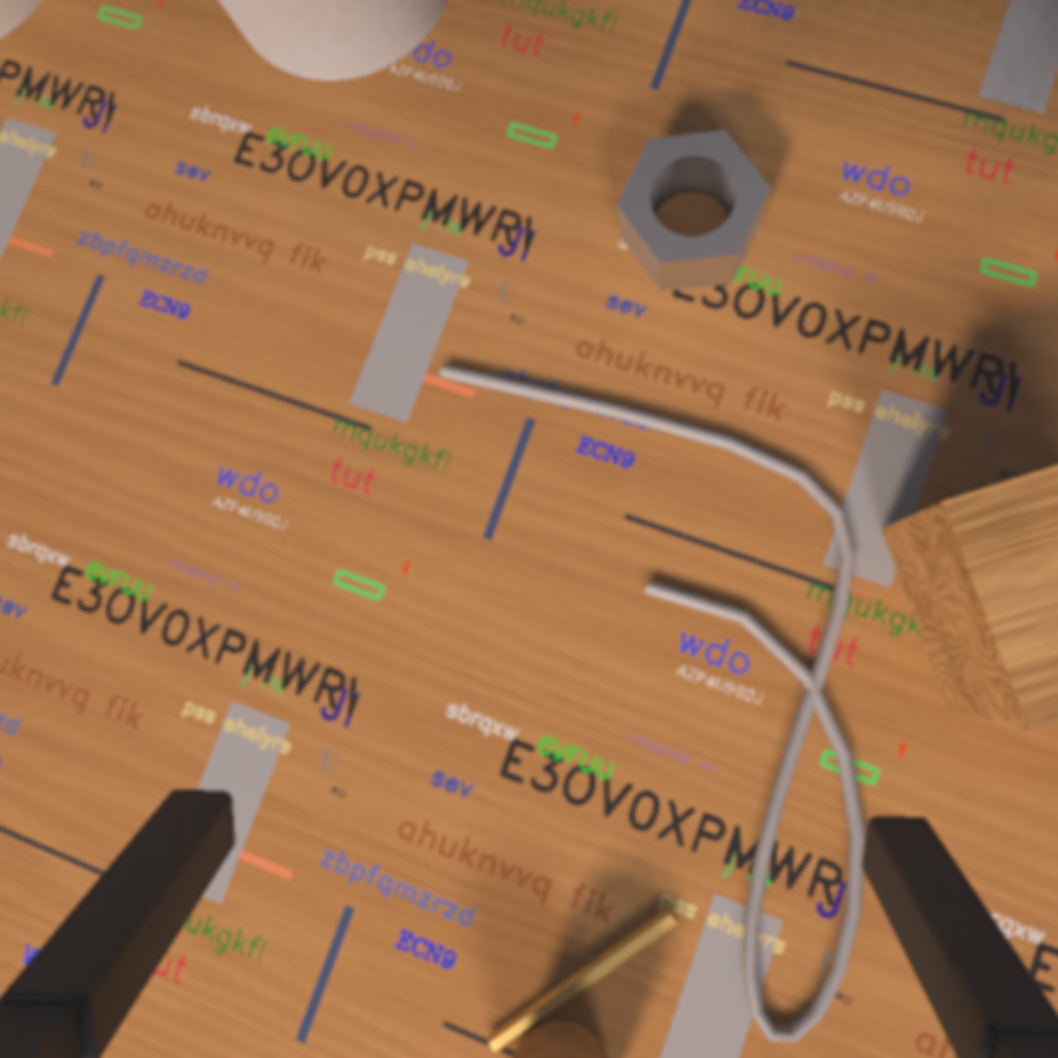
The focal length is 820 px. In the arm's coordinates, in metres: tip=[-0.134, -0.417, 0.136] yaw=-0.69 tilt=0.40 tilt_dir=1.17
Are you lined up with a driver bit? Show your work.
Driver bit: pixel (583, 980)
Spot straight below the gripper: (617, 712)
Error right in the picture ~ -0.006 m
Error up in the picture ~ -0.073 m
Picture right, in the arm's axes = (cos(yaw), sin(yaw)) = (cos(-0.69), sin(-0.69)) = (0.771, -0.637)
Picture up, in the arm's axes = (-sin(yaw), cos(yaw)) = (0.637, 0.771)
Move = error right * picture right + error up * picture up = -0.006 * (0.771, -0.637) + (-0.073) * (0.637, 0.771) = (-0.051, -0.052) m
New position = tip + move = (-0.134, -0.417) + (-0.051, -0.052) = (-0.185, -0.469) m
Length of the move = sqrt((-0.051)**2 + (-0.052)**2) = 0.073 m
Lined up (within 0.02 m)? 0.073 >= 0.02, so no
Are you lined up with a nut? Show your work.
Nut: pixel (691, 173)
Spot straight below the gripper: (617, 712)
Error right in the picture ~ 0.018 m
Error up in the picture ~ 0.162 m
Picture right, in the arm's axes = (cos(yaw), sin(yaw)) = (cos(-0.69), sin(-0.69)) = (0.771, -0.637)
Picture up, in the arm's axes = (-sin(yaw), cos(yaw)) = (0.637, 0.771)
Move = error right * picture right + error up * picture up = 0.018 * (0.771, -0.637) + 0.162 * (0.637, 0.771) = (0.117, 0.113) m
New position = tip + move = (-0.134, -0.417) + (0.117, 0.113) = (-0.017, -0.304) m
Length of the move = sqrt(0.117**2 + 0.113**2) = 0.163 m
Lined up (within 0.02 m)? 0.163 >= 0.02, so no
